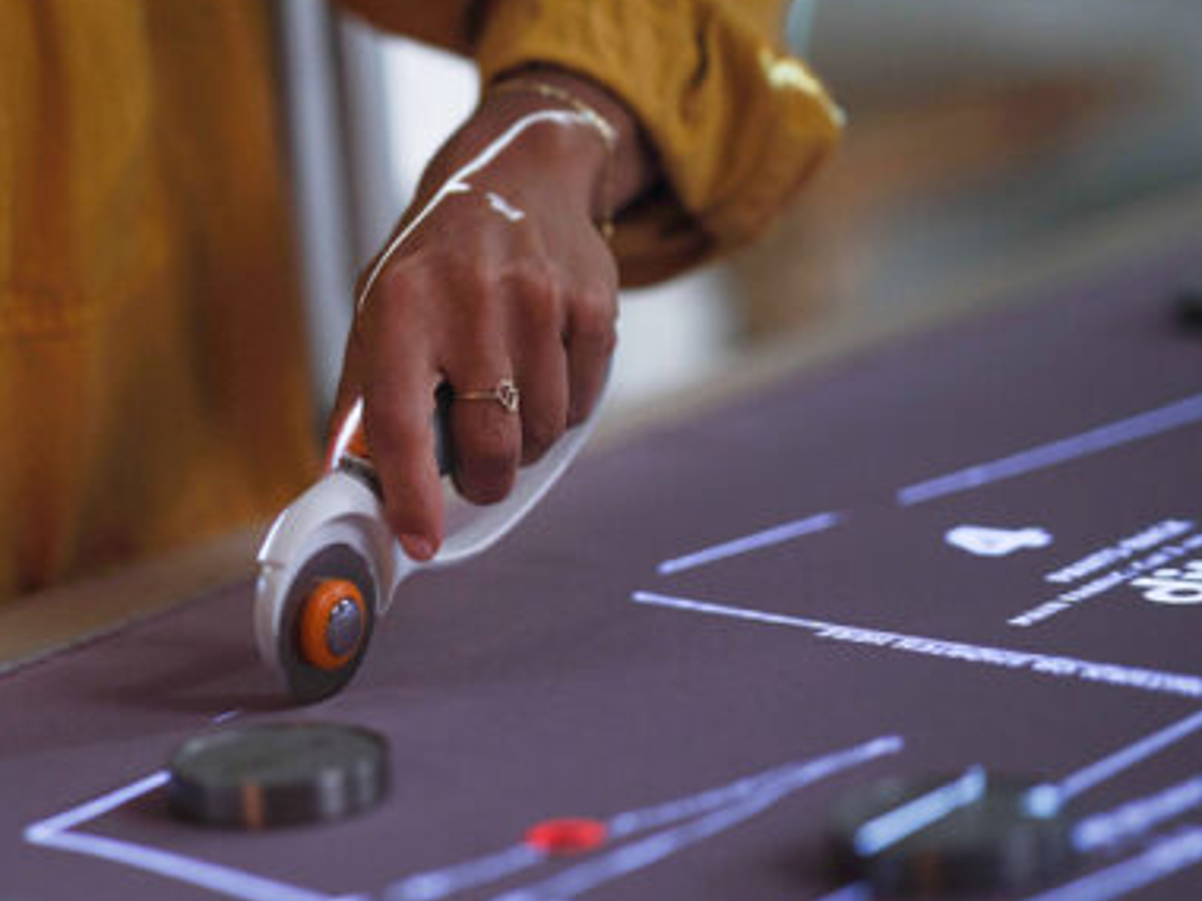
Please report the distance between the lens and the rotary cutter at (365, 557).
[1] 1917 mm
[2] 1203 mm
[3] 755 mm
[2] 1203 mm
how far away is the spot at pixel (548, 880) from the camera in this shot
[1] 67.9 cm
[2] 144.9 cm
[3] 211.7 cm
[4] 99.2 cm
[4] 99.2 cm
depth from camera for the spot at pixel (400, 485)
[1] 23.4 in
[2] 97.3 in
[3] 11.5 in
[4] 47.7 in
[4] 47.7 in
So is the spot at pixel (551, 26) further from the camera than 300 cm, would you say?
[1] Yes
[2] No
[2] No
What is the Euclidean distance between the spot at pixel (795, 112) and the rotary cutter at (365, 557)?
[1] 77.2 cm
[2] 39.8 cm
[2] 39.8 cm
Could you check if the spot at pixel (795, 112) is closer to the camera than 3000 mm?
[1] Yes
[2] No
[1] Yes
